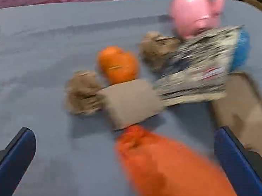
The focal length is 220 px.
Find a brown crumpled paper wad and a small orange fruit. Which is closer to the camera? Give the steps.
Brown crumpled paper wad: pixel (83, 93), depth ≈ 22.0 cm
Small orange fruit: pixel (117, 65), depth ≈ 26.1 cm
Depths: 22.0 < 26.1
Closer to the camera: brown crumpled paper wad
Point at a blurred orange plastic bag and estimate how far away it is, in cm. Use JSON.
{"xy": [180, 192], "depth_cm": 15.2}
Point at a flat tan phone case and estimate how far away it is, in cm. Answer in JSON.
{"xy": [251, 116], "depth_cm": 22.3}
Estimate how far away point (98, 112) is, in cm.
23.6
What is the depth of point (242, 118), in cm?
22.1
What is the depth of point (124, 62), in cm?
26.3
